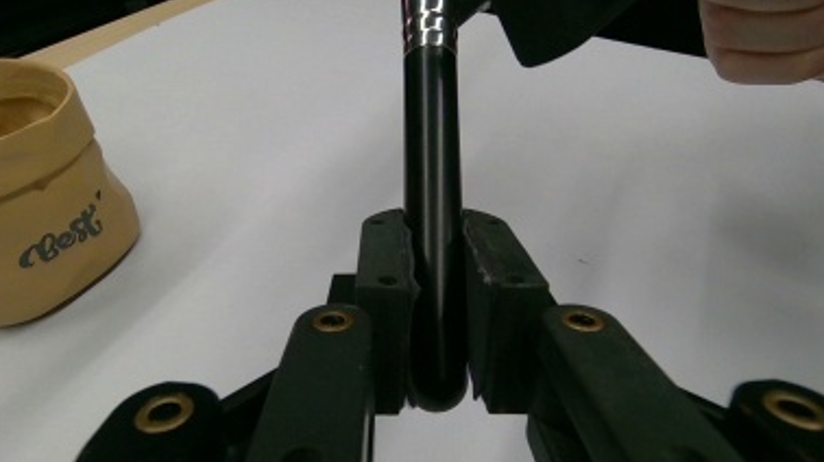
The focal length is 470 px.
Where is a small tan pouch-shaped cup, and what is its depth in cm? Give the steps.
Position in the image: (38, 221)
Edge pixels: (38, 64), (38, 317)
Size in the image = 317 - 64 = 253 px
Actual size ≈ 10.2 cm
Depth = focal length · actual size / size in the image = 470 · 10.2 / 253 = 18.9 cm
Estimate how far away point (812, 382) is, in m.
0.190
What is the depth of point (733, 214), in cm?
26.2
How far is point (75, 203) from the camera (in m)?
0.183
